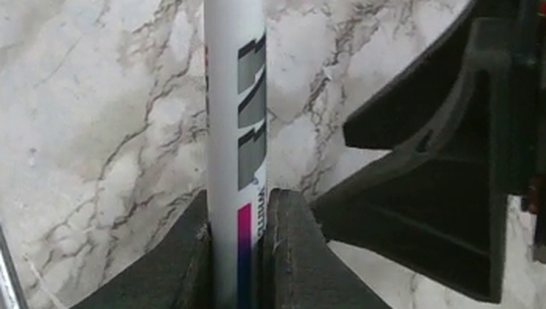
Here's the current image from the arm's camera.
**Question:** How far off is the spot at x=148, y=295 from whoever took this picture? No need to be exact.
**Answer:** I'd say 9cm.

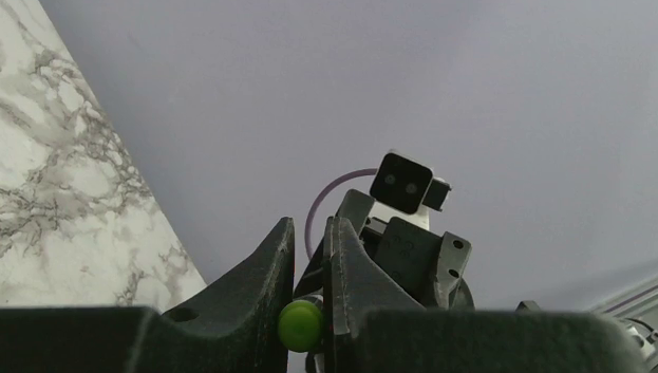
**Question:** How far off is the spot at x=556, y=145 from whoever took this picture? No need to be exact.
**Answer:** I'd say 77cm.

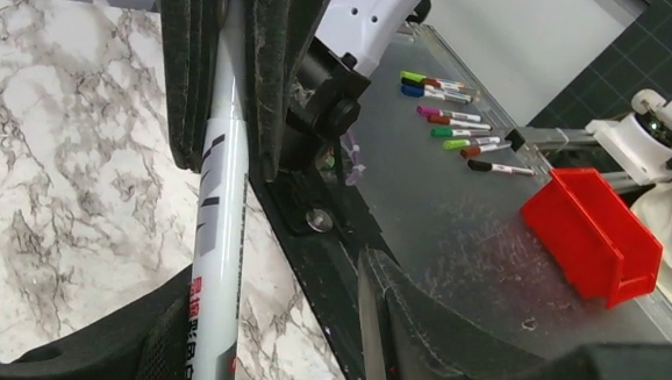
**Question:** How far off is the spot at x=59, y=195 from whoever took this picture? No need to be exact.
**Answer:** I'd say 39cm.

